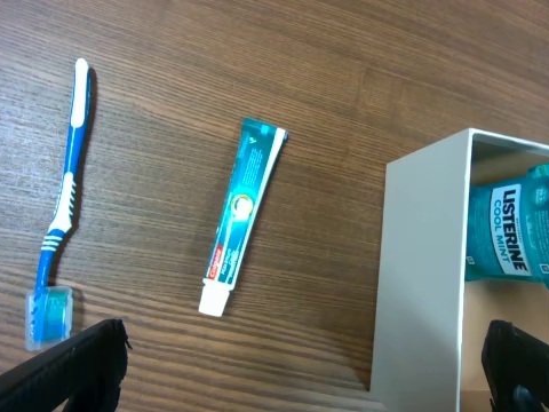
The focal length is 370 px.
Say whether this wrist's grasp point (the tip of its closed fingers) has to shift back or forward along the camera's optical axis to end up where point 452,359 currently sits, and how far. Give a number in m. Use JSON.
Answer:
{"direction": "forward", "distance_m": 0.098}

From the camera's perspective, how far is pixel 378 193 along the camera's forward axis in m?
0.30

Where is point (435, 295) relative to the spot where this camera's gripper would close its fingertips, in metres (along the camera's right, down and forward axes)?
(0.089, 0.020, 0.121)

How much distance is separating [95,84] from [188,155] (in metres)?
0.08

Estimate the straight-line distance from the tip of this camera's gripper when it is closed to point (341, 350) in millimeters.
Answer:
205

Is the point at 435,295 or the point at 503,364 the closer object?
the point at 503,364

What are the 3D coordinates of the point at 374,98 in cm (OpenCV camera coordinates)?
(8.6, -9.2, 31.1)

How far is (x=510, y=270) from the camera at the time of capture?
0.23 m

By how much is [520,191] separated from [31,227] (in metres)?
0.31

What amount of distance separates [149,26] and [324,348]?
0.893 ft

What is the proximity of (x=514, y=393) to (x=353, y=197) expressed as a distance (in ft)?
0.74

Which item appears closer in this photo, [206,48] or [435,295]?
[435,295]

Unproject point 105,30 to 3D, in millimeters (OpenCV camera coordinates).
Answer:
(-119, -125, 274)

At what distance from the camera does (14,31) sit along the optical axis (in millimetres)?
263

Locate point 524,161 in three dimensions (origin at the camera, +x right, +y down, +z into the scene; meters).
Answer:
(0.175, -0.031, 0.244)

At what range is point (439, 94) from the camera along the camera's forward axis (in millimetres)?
326

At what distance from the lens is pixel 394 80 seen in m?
0.32

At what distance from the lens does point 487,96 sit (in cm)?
33.7

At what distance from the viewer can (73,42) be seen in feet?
0.88

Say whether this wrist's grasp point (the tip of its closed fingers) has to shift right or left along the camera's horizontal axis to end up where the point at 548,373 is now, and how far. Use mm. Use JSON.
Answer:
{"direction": "right", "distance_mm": 45}

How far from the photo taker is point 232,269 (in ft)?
0.83

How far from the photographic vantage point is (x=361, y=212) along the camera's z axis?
11.68 inches

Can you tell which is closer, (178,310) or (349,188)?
(178,310)

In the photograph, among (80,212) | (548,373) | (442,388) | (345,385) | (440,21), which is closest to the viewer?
(548,373)

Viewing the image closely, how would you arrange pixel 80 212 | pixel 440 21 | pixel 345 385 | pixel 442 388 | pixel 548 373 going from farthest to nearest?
pixel 440 21 > pixel 345 385 > pixel 80 212 > pixel 442 388 > pixel 548 373

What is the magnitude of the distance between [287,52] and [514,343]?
0.903ft

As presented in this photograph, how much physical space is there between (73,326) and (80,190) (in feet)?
0.29
